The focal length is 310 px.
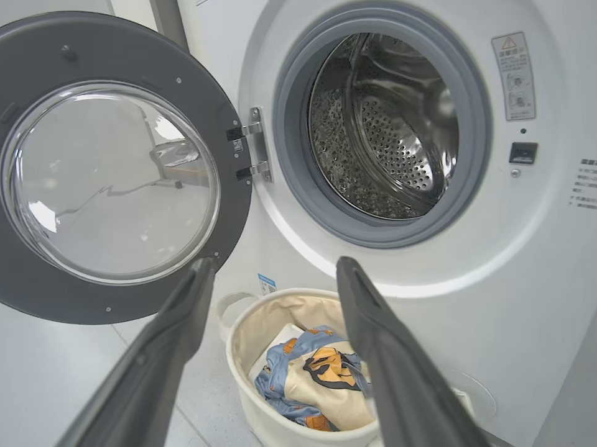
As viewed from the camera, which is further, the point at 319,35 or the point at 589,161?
the point at 319,35

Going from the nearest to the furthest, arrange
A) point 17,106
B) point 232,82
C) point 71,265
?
point 17,106 < point 71,265 < point 232,82

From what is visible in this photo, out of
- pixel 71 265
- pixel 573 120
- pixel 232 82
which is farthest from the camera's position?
pixel 232 82

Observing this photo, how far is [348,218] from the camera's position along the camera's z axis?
1.855 feet

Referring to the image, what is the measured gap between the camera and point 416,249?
18.62 inches

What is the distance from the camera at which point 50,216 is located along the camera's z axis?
40.1 centimetres

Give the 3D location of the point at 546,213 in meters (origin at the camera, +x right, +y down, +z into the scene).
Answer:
(0.252, -0.010, 0.324)

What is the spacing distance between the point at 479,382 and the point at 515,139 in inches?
14.17

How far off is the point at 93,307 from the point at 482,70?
0.619 metres

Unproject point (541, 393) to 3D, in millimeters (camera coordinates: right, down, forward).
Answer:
(319, 224, 412)

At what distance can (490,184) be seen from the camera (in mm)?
364

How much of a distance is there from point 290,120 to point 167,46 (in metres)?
0.221

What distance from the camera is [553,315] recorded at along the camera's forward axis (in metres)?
0.361

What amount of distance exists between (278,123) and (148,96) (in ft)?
0.693

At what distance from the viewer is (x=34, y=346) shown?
86.2 cm

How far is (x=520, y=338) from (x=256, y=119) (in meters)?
0.515

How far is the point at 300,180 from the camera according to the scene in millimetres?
580

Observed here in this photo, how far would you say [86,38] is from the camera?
36.5 centimetres

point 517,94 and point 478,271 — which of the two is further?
point 478,271

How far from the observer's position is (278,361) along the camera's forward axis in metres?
0.482

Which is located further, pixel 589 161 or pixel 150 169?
pixel 150 169

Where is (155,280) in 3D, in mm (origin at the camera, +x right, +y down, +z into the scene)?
(-251, 100, 520)

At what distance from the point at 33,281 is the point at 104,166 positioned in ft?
0.640
